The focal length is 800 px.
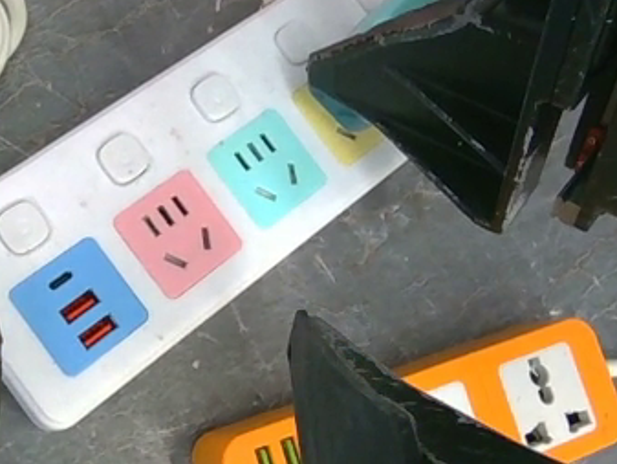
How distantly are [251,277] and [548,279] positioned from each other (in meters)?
0.150

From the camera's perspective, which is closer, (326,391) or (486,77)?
(326,391)

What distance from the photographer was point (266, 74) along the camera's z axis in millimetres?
293

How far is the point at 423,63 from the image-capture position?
0.223 meters

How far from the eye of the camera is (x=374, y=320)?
0.323 meters

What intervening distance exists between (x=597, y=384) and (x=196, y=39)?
0.203 metres

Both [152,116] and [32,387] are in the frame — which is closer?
[32,387]

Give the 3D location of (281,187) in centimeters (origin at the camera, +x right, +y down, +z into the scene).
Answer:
(-1.1, -1.6, 28.5)

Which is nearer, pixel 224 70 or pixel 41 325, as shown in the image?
pixel 41 325

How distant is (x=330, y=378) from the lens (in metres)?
0.117

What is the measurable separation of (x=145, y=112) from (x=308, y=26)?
7.5 cm

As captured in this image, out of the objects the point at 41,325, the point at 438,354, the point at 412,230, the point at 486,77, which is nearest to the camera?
the point at 486,77

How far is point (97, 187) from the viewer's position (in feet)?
0.839

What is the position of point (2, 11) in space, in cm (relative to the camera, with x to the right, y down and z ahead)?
(-10.5, -7.6, 26.0)

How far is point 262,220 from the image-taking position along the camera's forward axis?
278 mm

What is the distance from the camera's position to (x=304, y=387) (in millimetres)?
136

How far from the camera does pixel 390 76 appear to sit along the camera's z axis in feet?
0.772

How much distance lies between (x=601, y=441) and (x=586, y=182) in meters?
0.141

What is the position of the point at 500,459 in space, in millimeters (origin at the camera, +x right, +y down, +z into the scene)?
(20, 24, 88)

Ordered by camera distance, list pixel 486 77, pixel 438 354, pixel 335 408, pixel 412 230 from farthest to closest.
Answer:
pixel 412 230 > pixel 438 354 > pixel 486 77 > pixel 335 408

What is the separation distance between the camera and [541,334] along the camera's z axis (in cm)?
31.5

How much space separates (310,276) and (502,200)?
10.9 cm

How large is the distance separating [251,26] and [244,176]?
5.8 cm
